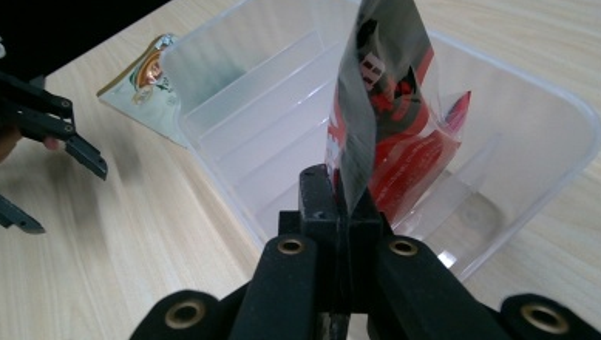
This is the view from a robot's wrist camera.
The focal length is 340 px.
(1) Which of the two, the spot at pixel [48, 178] or the spot at pixel [298, 65], is further from the camera? Answer in a sentence.
Solution: Ranking the spot at pixel [48, 178] and the spot at pixel [298, 65] by depth, the farther comes out as the spot at pixel [48, 178].
(2) What's farther from the viewpoint: the spot at pixel [195, 234] or the spot at pixel [108, 136]? Answer in a sentence.
Solution: Between the spot at pixel [195, 234] and the spot at pixel [108, 136], the greater distance from the camera belongs to the spot at pixel [108, 136].
(3) Is the camera more than 8.1cm away from the spot at pixel [595, 122]? (yes/no)
Solution: yes
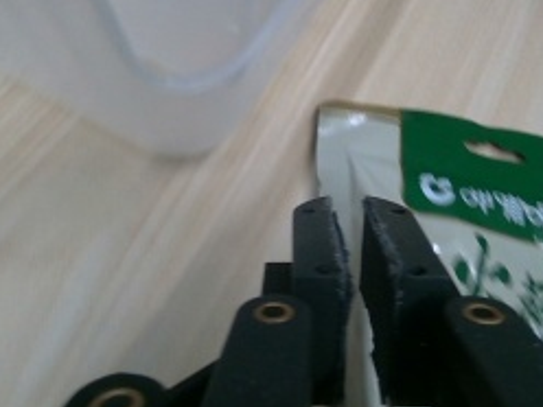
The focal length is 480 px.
(4) Which of the two, the spot at pixel [222, 224] or the spot at pixel [489, 9], is further from the camera? Answer in a sentence.
Solution: Ranking the spot at pixel [222, 224] and the spot at pixel [489, 9] by depth, the farther comes out as the spot at pixel [489, 9].
(5) What's farther from the viewpoint: the spot at pixel [463, 101] or the spot at pixel [325, 241]? Answer in a sentence.
Solution: Between the spot at pixel [463, 101] and the spot at pixel [325, 241], the greater distance from the camera belongs to the spot at pixel [463, 101].
(6) Is the camera more than 6cm away from the spot at pixel [502, 235]? (yes/no)
Solution: yes
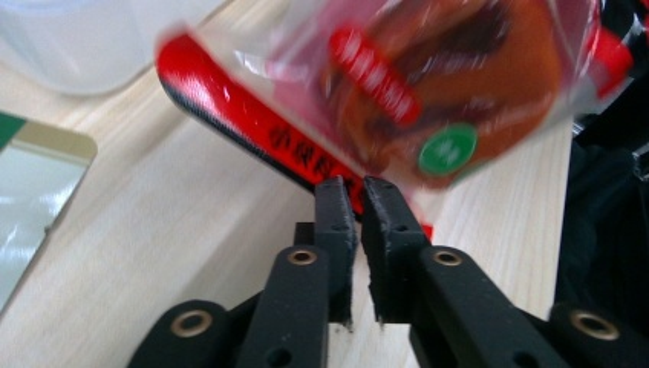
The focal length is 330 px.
(7) Which of the two, the spot at pixel [273, 20] or the spot at pixel [169, 164], is further from the camera? Answer in a sentence.
Solution: Ranking the spot at pixel [273, 20] and the spot at pixel [169, 164] by depth, the farther comes out as the spot at pixel [273, 20].
(8) What's farther from the viewpoint: the spot at pixel [346, 335] or the spot at pixel [522, 302]? Answer in a sentence.
Solution: Between the spot at pixel [346, 335] and the spot at pixel [522, 302], the greater distance from the camera belongs to the spot at pixel [522, 302].
(9) Is the camera more than 6cm away from the spot at pixel [531, 304]? (yes/no)
Solution: yes
